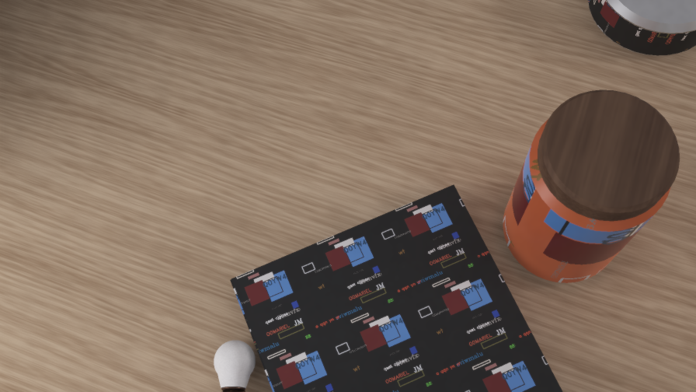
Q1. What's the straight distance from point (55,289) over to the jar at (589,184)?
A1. Approx. 32.0 cm

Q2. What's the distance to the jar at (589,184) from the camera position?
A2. Approx. 35.2 cm

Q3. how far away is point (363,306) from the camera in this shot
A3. Approx. 43.7 cm

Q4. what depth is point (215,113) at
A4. Approx. 51.1 cm

